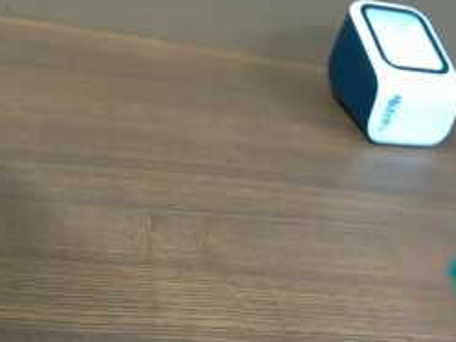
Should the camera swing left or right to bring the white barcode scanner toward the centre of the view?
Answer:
right
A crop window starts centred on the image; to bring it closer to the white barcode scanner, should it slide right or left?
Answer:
right
